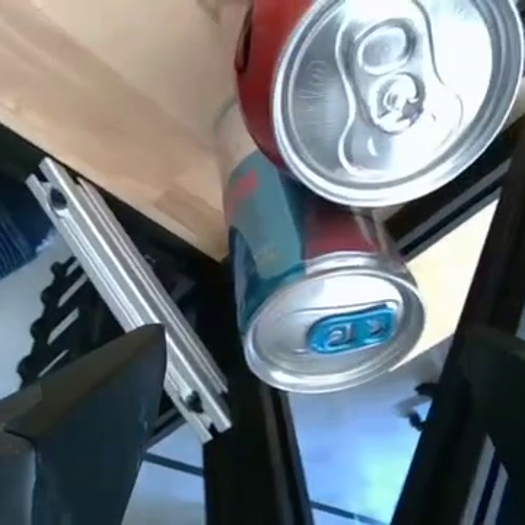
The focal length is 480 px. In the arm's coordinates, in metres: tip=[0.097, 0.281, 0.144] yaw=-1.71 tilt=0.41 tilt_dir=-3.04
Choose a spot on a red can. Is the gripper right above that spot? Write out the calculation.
Red can: at (390, 95)
Spot straight below the gripper: (301, 282)
Offset right in the image ≈ 0.018 m
Offset up in the image ≈ 0.048 m
Image right, in the arm's axes = (cos(yaw), sin(yaw)) = (cos(-1.71), sin(-1.71)) = (-0.139, -0.990)
Image up, in the arm's axes = (-sin(yaw), cos(yaw)) = (0.990, -0.139)
Move = offset right × image right + offset up × image up = 0.018 × (-0.139, -0.990) + 0.048 × (0.990, -0.139) = (0.045, -0.024) m
New position = tip + move = (0.097, 0.281) + (0.045, -0.024) = (0.142, 0.257) m
Distance to move = √(0.045² + (-0.024)²) = 0.051 m
Lined up (within 0.02 m)? 0.051 ≥ 0.02, so no
